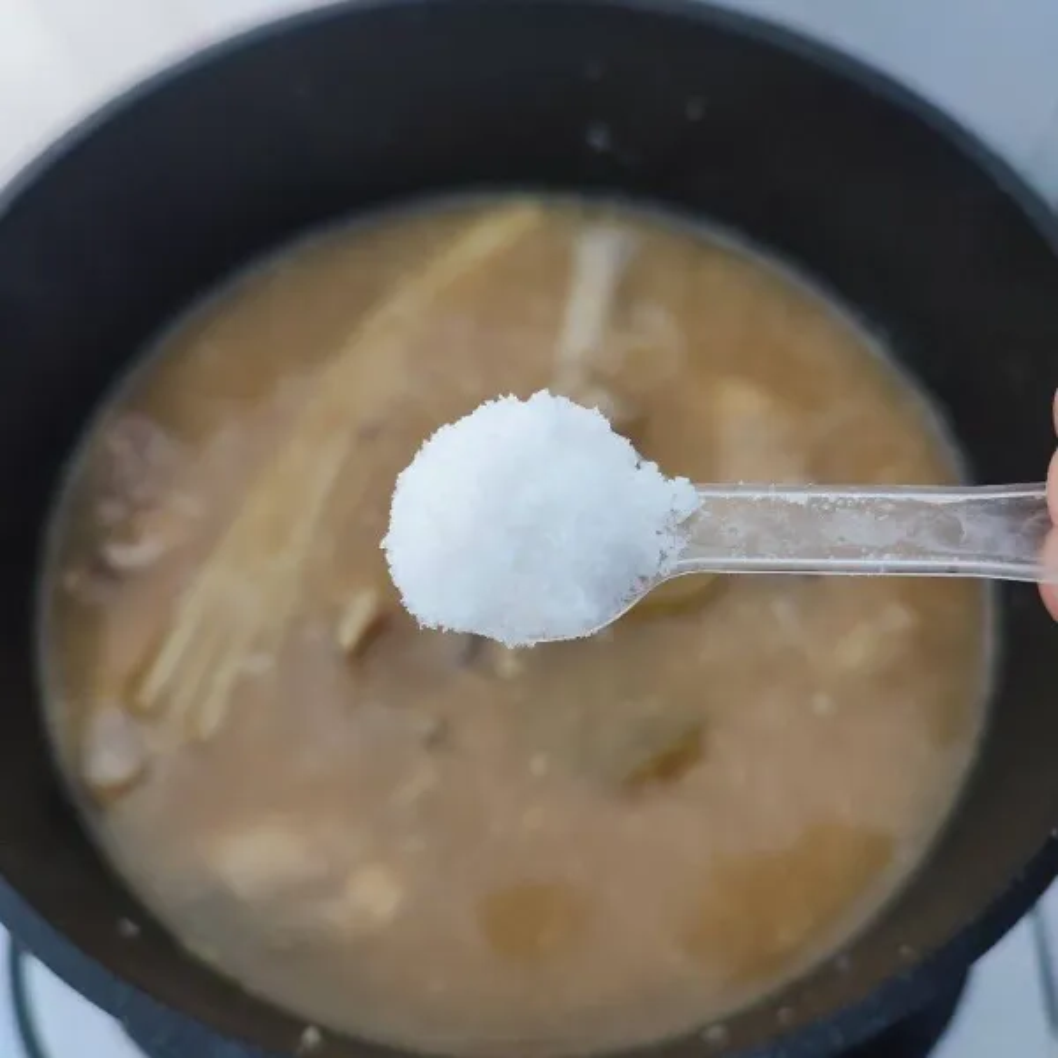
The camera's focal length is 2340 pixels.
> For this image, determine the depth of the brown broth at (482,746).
Its depth is about 519 mm.
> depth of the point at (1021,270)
That's 506 mm.
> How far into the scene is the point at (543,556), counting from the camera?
Approximately 435 mm.
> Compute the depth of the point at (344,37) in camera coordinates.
Roughly 538 mm from the viewpoint.
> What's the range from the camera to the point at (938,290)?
Close to 551 mm.
